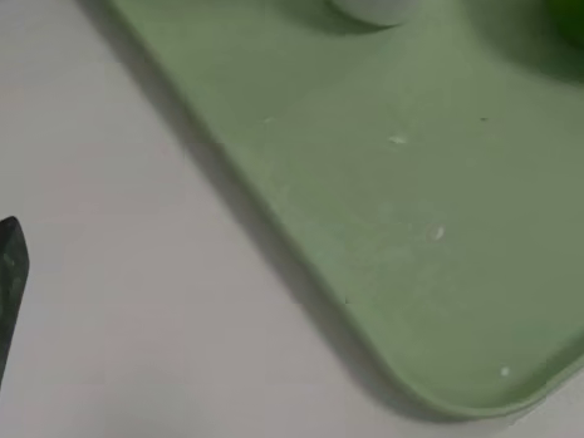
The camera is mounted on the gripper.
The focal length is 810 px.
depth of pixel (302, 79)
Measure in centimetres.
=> 29.3cm
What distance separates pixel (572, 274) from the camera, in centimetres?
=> 27.5cm
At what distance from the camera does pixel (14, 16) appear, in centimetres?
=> 29.5cm
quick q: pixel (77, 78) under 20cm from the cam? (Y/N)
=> N
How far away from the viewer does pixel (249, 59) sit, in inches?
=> 11.6in
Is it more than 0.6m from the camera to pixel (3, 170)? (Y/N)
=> N
